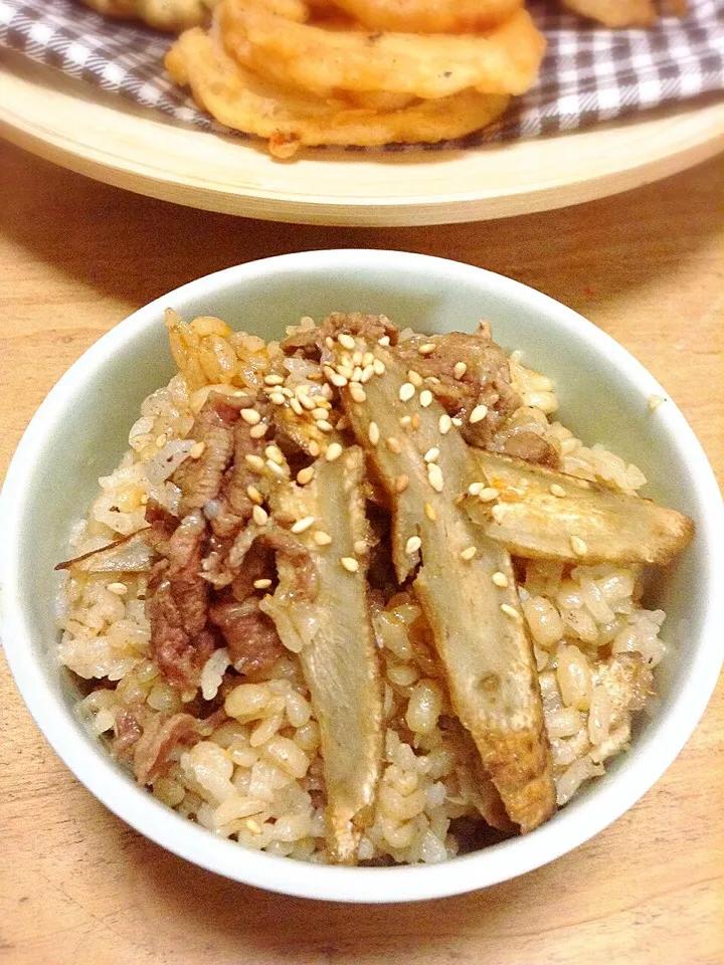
The camera sees the fried food on plate near (x=311, y=110) at a depth of 26.8 cm.
